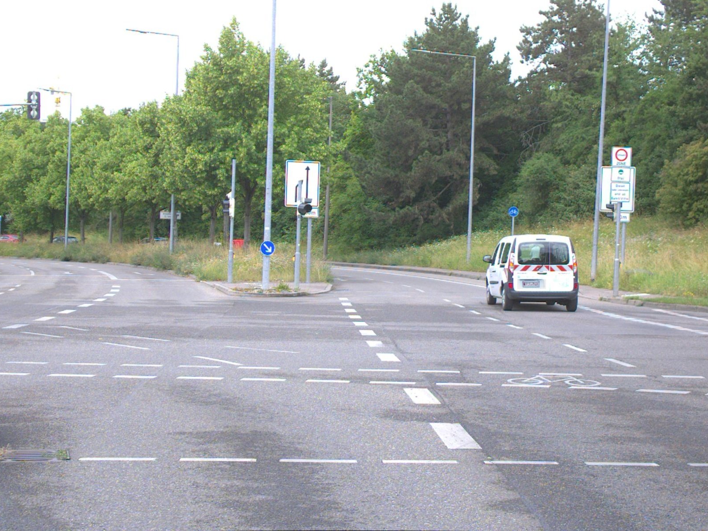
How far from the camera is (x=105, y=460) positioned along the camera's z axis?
1026 centimetres

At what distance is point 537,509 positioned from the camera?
8.58 metres

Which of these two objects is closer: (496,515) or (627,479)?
(496,515)

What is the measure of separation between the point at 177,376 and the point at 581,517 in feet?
29.1

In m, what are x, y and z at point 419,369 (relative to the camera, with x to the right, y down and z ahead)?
(0.78, 1.24, 18.18)

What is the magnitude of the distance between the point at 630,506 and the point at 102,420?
5.10 meters

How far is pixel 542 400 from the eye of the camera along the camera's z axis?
48.1 ft

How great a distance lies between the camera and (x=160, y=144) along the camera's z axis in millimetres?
78317

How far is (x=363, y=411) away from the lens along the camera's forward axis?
1348 centimetres

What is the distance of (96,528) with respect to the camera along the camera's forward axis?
797 cm

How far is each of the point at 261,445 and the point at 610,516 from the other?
11.1ft

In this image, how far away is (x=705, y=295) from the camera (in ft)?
128

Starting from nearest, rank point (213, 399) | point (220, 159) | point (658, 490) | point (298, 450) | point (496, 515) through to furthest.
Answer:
point (496, 515), point (658, 490), point (298, 450), point (213, 399), point (220, 159)

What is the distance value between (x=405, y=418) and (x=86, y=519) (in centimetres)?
507

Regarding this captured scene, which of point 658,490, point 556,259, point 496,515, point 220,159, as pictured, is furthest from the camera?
point 220,159

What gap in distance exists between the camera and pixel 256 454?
10.6m

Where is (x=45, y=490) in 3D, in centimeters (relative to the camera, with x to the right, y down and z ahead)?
(-186, 135, 913)

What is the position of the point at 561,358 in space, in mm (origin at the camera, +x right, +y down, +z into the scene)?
(2829, 1258, 20703)

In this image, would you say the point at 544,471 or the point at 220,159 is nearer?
the point at 544,471

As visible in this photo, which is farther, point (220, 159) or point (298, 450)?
point (220, 159)

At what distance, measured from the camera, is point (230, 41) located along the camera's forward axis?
63024 millimetres

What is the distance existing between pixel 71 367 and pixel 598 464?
8709mm

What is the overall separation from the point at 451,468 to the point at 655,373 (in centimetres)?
861
